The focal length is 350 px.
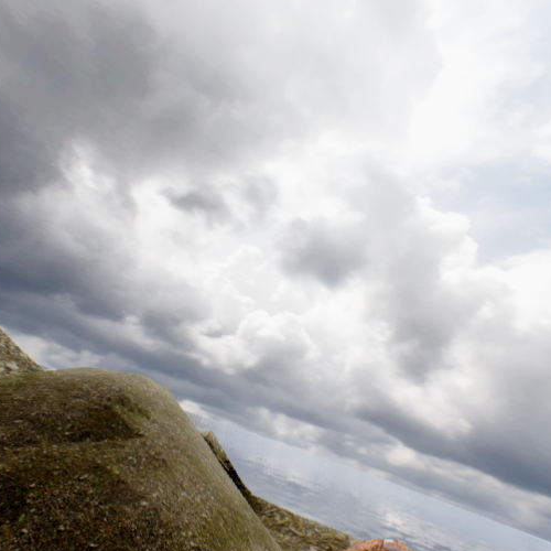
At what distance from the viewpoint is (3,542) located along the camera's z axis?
179 inches

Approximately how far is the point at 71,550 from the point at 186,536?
1802mm

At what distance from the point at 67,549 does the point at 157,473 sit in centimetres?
202

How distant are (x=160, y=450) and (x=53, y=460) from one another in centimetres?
201

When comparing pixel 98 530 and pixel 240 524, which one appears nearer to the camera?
pixel 98 530

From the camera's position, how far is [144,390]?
930 centimetres

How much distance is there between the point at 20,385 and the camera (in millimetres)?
7900

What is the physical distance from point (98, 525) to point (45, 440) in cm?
209

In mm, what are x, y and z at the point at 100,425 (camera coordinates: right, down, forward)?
(-3647, 3088, 7156)

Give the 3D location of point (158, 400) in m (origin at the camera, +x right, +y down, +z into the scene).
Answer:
(-3.21, 3.34, 9.40)

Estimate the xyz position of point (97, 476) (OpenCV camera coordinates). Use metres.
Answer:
(-3.06, 3.40, 5.93)

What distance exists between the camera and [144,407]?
8.37 metres

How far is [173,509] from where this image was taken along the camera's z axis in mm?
6179

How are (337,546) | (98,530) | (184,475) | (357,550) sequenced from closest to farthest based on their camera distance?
1. (98,530)
2. (184,475)
3. (357,550)
4. (337,546)

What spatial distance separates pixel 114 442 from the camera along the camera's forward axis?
22.6 feet

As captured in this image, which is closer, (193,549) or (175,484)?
(193,549)

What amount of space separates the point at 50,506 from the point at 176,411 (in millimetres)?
4920

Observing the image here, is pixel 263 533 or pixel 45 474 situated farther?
pixel 263 533

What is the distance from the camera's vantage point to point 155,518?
577 centimetres

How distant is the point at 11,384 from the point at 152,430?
3588 millimetres

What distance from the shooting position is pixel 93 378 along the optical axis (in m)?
8.70

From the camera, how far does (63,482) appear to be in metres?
5.61

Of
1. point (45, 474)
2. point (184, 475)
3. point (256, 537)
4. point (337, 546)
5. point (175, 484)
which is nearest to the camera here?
point (45, 474)
